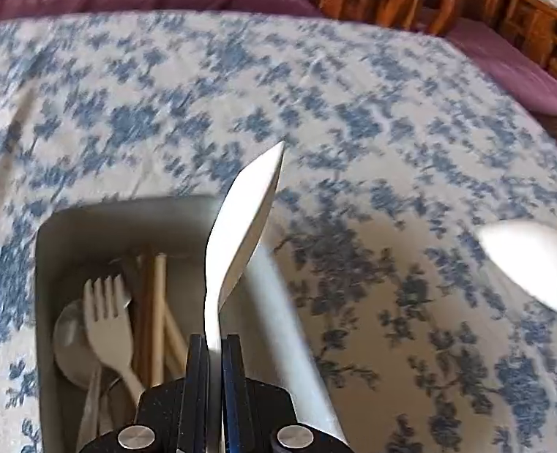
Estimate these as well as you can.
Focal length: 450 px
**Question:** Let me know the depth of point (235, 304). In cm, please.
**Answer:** ~27.4 centimeters

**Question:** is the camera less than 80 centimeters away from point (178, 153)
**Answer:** yes

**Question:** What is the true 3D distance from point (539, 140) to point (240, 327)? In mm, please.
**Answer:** ~543 millimeters

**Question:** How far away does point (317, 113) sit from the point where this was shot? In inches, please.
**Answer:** ~18.0 inches

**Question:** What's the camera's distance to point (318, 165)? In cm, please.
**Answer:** ~39.5 centimeters

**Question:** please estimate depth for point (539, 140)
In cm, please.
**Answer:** ~57.1 centimeters

